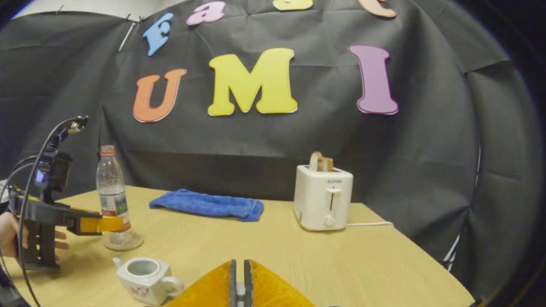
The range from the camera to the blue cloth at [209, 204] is 58.5 centimeters.
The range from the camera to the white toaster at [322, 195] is 45.1 centimeters.
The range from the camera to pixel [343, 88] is 62.5 centimeters.
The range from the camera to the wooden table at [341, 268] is 28.1 centimeters.
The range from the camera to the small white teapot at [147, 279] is 14.5 centimeters.
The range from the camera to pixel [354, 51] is 59.5 centimeters.
